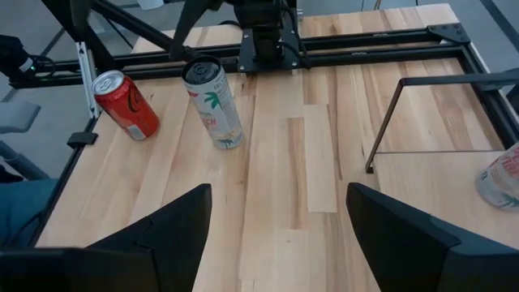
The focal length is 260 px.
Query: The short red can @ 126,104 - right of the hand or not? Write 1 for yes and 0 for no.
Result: 0
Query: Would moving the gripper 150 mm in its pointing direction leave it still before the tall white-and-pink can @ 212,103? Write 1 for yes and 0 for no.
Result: 1
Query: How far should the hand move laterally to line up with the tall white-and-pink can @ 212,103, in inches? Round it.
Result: 3 in left
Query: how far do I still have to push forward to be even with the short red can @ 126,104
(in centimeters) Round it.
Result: 34 cm
